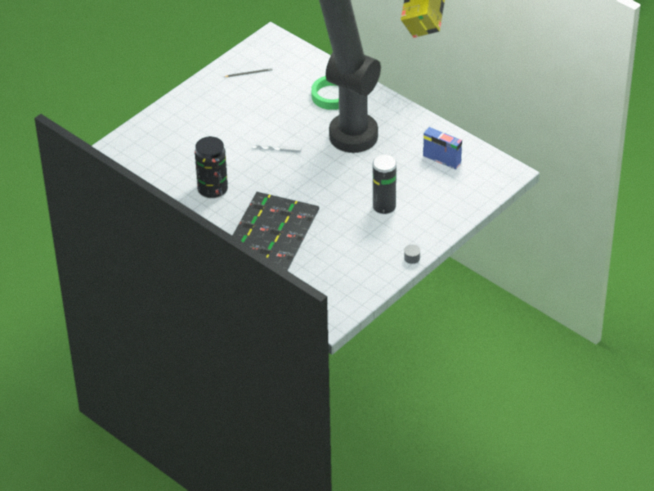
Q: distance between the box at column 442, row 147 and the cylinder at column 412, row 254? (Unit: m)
Estimated: 0.32 m.
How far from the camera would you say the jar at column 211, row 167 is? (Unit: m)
Close to 4.42 m.
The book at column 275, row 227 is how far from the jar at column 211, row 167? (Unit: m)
0.19 m or so.
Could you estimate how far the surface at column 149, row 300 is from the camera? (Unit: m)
I'd estimate 4.54 m.
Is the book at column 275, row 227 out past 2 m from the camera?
Yes
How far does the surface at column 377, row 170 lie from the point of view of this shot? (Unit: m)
It's 4.36 m away.
